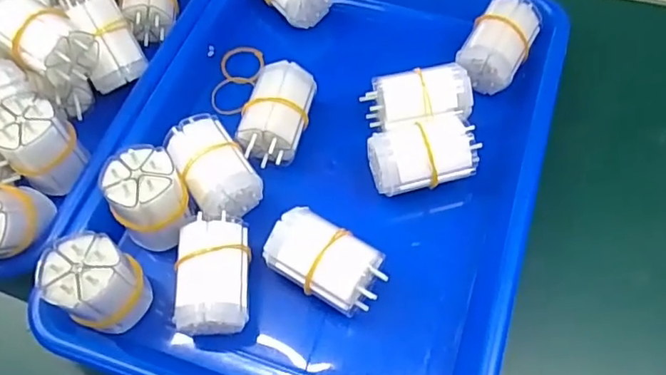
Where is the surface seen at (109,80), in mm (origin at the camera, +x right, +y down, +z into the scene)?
(-149, -71, 370)

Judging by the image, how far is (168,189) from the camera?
29.7 cm

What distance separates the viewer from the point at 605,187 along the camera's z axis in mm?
359

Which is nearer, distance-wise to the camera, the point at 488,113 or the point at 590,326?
the point at 590,326

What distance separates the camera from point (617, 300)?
322mm

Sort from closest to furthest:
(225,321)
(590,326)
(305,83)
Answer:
(225,321) < (590,326) < (305,83)

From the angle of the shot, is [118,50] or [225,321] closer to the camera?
[225,321]

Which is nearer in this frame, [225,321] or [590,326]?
[225,321]

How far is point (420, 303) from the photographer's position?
1.057 ft

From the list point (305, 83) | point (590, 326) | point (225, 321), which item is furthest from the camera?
point (305, 83)

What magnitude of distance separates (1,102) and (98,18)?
3.21 inches

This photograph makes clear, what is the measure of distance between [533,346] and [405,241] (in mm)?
94

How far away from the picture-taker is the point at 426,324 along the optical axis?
31.6cm

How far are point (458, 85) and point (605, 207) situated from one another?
0.121 m

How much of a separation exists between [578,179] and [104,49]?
0.320m

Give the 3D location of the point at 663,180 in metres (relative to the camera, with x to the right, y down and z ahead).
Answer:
(0.214, -0.005, 0.361)

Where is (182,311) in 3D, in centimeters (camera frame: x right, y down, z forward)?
(-7.8, 6.4, 28.7)

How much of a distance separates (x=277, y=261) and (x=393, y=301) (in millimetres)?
74

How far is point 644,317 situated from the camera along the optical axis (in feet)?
1.040

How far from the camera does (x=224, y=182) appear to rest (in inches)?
12.51

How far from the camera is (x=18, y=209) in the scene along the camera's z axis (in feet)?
0.975

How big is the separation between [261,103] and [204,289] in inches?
4.67

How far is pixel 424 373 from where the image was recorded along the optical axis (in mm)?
302
